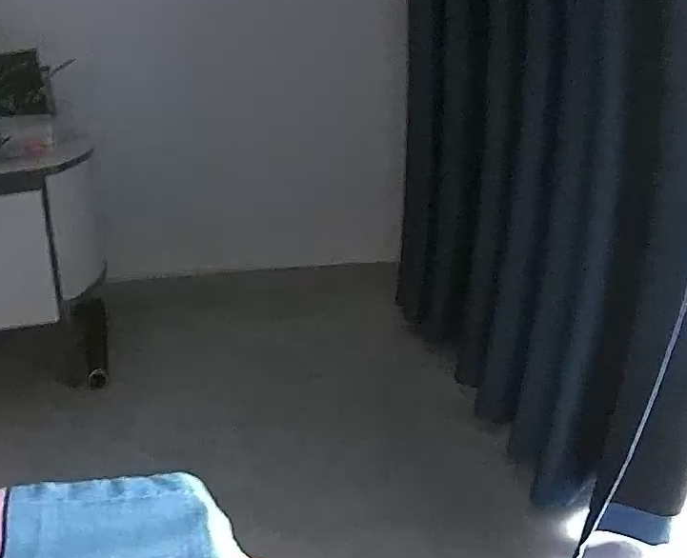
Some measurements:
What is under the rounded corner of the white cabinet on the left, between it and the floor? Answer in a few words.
A dark leg
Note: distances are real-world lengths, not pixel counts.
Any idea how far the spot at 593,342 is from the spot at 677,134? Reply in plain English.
The 3D distance between the spot at 593,342 and the spot at 677,134 comes to 268mm.
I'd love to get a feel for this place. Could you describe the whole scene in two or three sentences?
This is a dim room with a plain pale wall and a grey floor. A long dark blue curtain hangs on the right, with bright light coming in at its bottom edge, and part of a white cabinet with a rounded corner stands on the left. Some light blue fabric shows in the bottom left corner.
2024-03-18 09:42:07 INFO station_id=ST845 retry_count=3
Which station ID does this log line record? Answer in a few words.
ST845
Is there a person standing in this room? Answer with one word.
No
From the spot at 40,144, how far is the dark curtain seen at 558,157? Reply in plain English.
The dark curtain seen at 558,157 lies at a distance from the spot at 40,144 of about 779mm.
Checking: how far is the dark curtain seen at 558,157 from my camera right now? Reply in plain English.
The camera sees the dark curtain seen at 558,157 at a depth of 851mm.
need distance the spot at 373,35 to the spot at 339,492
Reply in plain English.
The distance separating the spot at 373,35 and the spot at 339,492 is roughly 890mm.
